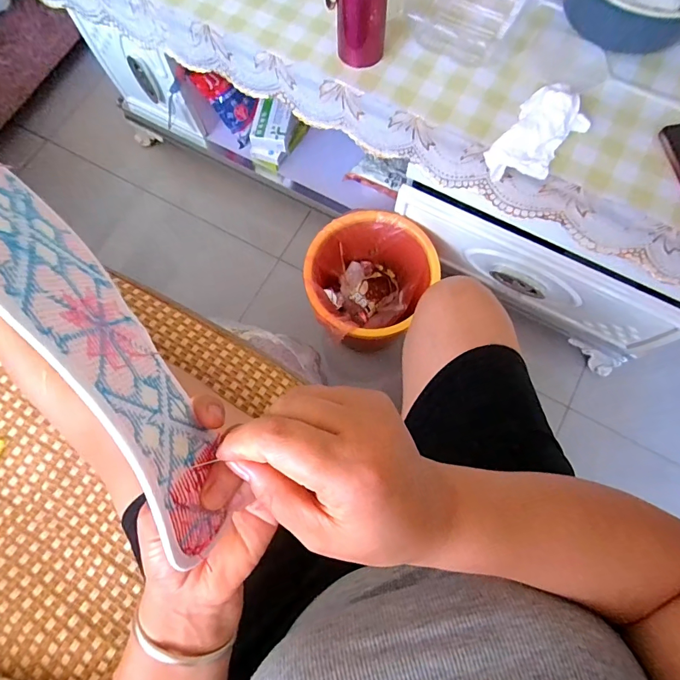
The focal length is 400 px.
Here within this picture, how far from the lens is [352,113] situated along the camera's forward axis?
632 millimetres

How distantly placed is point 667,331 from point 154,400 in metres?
0.856

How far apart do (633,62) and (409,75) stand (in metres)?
0.320

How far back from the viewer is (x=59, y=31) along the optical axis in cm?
115.3

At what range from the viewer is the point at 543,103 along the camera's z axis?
53.1cm

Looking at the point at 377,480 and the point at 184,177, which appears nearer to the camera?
the point at 377,480

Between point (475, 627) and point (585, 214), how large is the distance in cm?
55.2

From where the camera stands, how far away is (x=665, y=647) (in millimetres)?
227

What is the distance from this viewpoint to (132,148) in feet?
4.728

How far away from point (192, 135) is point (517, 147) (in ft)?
2.639

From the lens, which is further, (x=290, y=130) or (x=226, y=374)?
(x=290, y=130)

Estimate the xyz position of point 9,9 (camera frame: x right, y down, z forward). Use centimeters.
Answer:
(-82.2, -82.0, 99.9)

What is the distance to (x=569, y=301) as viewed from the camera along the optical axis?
2.552 feet

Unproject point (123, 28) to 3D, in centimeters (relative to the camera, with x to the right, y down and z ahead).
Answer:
(-39.5, -56.8, 73.4)

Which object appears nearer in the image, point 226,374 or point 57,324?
point 57,324

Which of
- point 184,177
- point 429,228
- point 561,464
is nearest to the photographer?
point 561,464

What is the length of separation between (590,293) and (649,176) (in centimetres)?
25.2

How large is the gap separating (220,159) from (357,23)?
0.616 m

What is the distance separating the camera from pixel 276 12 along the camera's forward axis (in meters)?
0.633

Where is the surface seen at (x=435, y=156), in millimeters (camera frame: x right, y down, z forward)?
(148, -282, 620)

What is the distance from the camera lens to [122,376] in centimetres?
18.9

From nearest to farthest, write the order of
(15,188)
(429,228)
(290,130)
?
1. (15,188)
2. (429,228)
3. (290,130)

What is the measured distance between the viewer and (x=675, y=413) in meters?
1.075
